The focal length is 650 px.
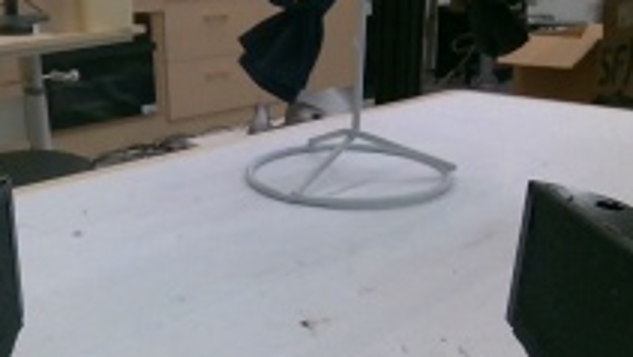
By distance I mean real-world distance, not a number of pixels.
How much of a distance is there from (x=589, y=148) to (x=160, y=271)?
1.182 feet

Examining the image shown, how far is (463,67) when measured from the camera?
3802mm

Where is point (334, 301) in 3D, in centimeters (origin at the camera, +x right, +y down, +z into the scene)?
(0.6, 5.2, 27.8)

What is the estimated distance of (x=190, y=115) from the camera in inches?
121.78

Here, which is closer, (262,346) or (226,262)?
(262,346)

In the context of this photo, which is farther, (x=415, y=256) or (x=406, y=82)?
(x=406, y=82)

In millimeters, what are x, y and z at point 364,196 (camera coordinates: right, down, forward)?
(27, 11, 411)

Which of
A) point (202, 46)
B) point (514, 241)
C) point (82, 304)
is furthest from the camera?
point (202, 46)

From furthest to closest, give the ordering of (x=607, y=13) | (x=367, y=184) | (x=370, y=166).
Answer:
(x=607, y=13) > (x=370, y=166) > (x=367, y=184)

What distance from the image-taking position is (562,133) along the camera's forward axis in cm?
56.6

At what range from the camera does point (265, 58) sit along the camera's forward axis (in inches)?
13.90

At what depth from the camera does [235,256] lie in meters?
0.319

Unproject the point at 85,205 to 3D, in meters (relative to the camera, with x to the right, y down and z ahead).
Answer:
(-0.142, 0.017, 0.382)

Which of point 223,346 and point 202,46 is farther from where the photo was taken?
point 202,46

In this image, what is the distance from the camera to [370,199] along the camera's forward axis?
38.6 centimetres

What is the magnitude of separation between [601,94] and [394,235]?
7.372ft

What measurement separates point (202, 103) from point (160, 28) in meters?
0.428

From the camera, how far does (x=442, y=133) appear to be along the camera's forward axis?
56.3 cm

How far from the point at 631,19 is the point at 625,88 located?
0.233 metres

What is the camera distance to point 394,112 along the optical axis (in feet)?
2.093

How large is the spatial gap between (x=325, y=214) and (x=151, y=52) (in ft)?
8.846

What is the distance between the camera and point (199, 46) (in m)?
3.039

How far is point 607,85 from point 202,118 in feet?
5.562
